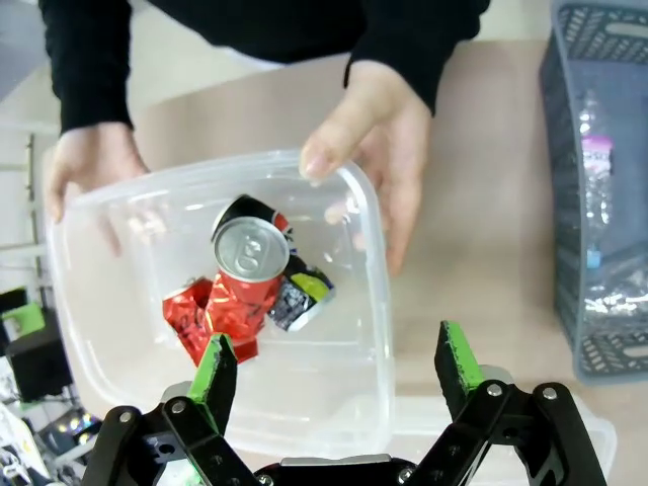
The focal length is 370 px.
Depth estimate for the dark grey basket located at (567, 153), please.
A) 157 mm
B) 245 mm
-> B) 245 mm
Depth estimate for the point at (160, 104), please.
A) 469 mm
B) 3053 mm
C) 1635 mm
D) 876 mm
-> A) 469 mm
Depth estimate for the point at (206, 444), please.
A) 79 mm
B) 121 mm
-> A) 79 mm
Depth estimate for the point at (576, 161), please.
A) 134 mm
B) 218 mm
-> B) 218 mm
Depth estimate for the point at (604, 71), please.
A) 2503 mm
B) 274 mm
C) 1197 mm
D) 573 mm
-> B) 274 mm
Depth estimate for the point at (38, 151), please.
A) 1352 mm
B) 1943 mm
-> B) 1943 mm
